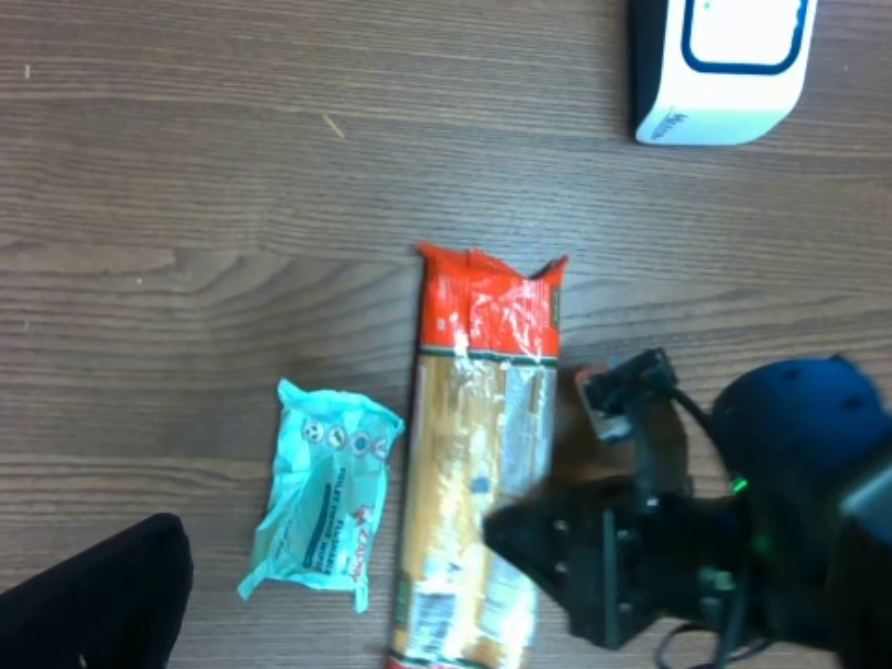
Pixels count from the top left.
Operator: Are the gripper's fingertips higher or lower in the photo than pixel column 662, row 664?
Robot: higher
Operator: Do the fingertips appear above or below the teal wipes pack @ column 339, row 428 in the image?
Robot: below
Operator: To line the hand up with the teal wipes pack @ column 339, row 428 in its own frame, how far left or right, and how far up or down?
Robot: 9.4 centimetres left / 13.0 centimetres down
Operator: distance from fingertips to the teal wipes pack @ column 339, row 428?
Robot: 27.3 centimetres
